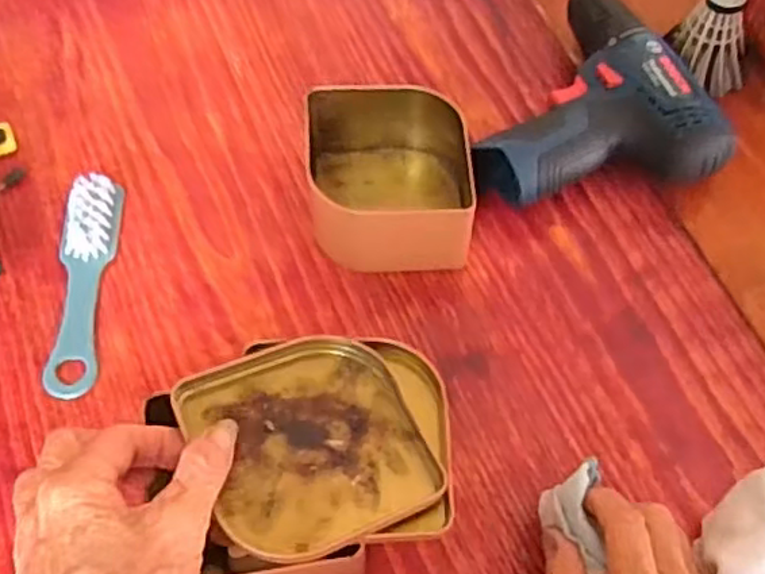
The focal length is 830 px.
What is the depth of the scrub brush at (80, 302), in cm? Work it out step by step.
Edge pixels: (99, 173), (65, 401)
Actual size across the view: about 13.9 cm
Apparent size = sqrt((99 - 65)^2 + (401 - 173)^2) = 231 px
Distance = focal length * actual size / apparent size = 830 * 13.9 / 231 = 49.9 cm
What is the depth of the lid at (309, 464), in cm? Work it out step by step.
Edge pixels: (212, 535), (436, 450)
Actual size across the view: about 11.1 cm
Apparent size = sqrt((436 - 212)^2 + (535 - 450)^2) = 240 px
Distance = focal length * actual size / apparent size = 830 * 11.1 / 240 = 38.4 cm
